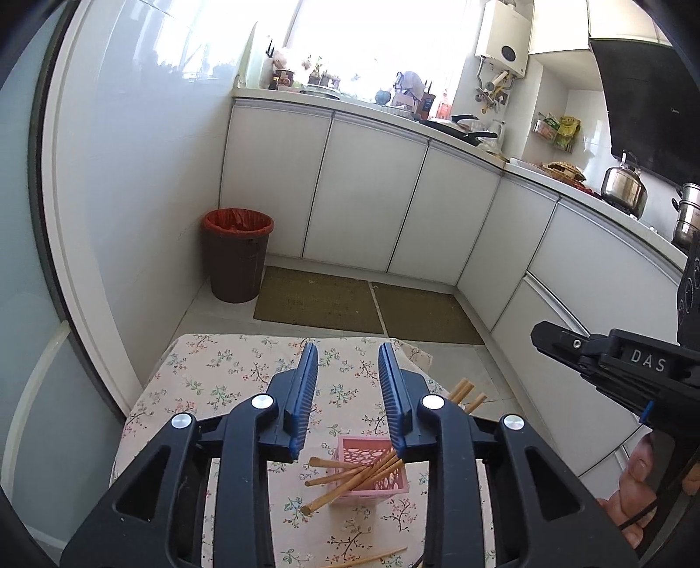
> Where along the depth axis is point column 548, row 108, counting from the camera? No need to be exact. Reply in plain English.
It's roughly 41 inches from the lens.
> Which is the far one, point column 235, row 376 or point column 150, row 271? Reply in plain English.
It would be point column 150, row 271.
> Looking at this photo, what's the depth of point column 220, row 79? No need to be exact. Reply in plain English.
The depth is 24 inches.
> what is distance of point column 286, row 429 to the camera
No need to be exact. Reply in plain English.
3 inches.
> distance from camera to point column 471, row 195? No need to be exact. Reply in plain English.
Maybe 43 inches.
